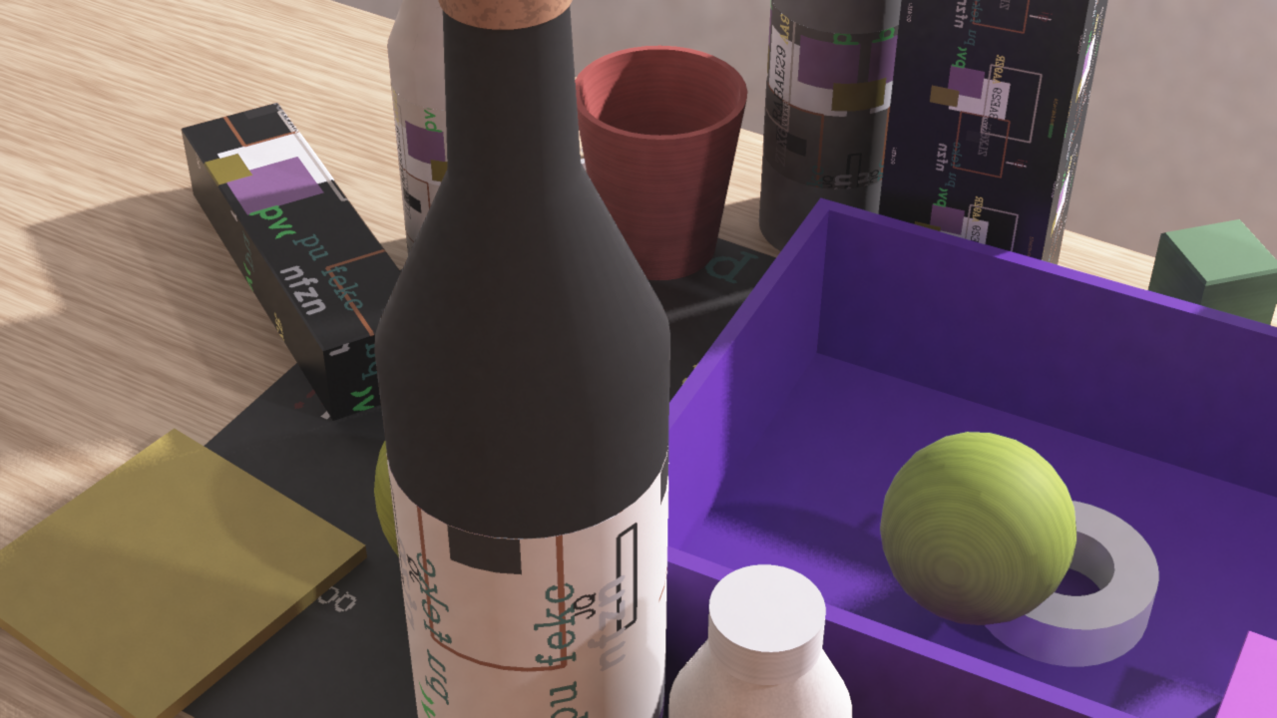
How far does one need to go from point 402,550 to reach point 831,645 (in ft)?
0.448

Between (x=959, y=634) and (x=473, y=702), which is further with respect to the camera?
(x=959, y=634)

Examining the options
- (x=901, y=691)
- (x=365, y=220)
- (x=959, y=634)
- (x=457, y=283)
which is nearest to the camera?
(x=457, y=283)

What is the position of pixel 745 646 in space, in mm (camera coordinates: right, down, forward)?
(27, 73, 460)

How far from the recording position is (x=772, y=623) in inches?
18.33

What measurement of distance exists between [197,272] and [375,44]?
201 millimetres

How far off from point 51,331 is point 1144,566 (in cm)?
44.9

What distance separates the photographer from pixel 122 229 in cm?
81.6

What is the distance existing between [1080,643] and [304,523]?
0.916 feet

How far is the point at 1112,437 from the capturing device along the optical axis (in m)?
0.702

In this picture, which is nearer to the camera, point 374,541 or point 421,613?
point 421,613

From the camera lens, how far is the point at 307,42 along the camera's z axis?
3.086 feet

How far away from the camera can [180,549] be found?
0.656 meters

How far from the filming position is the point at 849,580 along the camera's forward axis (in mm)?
650

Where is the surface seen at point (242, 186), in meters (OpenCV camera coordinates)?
(-0.169, -0.073, 0.776)

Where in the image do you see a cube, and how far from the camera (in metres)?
(1217,270), 0.735 metres

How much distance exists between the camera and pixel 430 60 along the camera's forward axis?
706 mm

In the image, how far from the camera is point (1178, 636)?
0.631m

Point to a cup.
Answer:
[661, 172]
